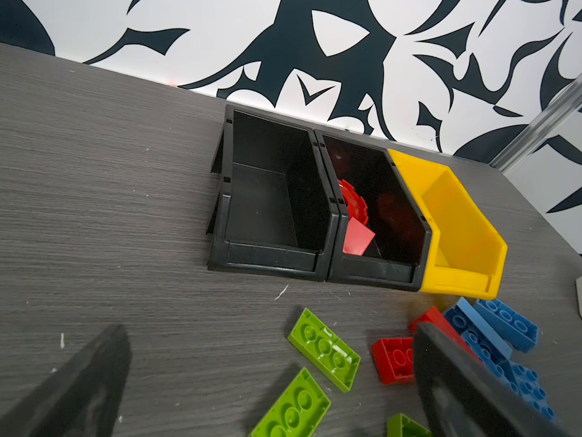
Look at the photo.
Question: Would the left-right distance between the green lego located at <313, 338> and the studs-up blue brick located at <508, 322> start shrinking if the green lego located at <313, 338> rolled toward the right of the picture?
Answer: Yes

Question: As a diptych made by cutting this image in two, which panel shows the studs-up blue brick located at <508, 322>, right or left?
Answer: Right

